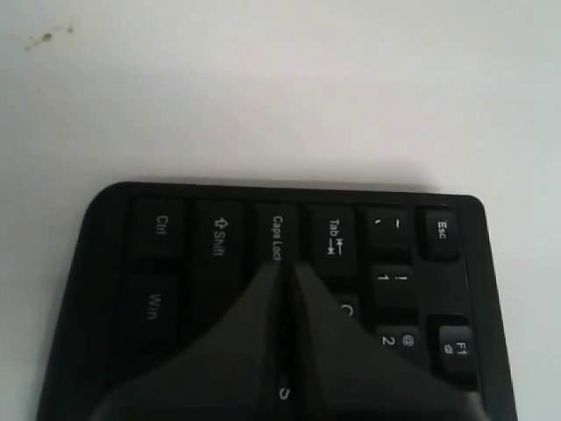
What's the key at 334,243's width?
0.6in

